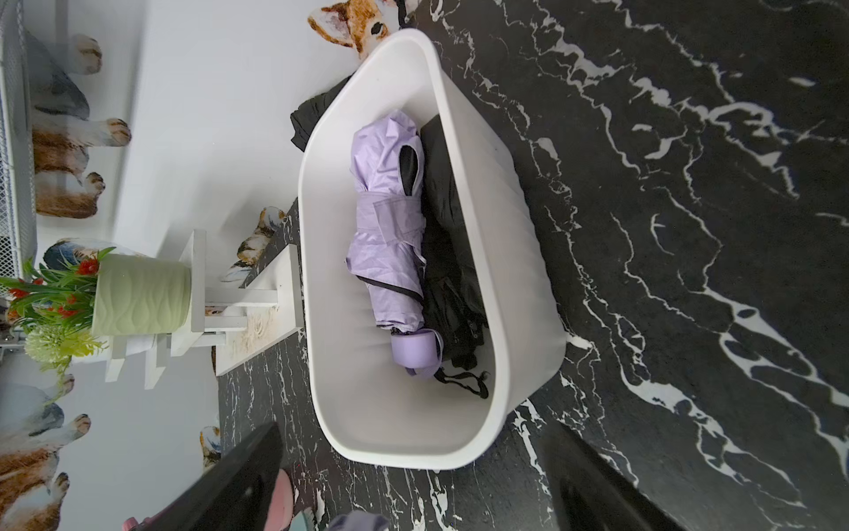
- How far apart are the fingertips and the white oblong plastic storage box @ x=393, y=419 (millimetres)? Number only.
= 135
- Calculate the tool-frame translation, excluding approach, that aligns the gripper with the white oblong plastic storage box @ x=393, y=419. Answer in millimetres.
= left 15, then down 102
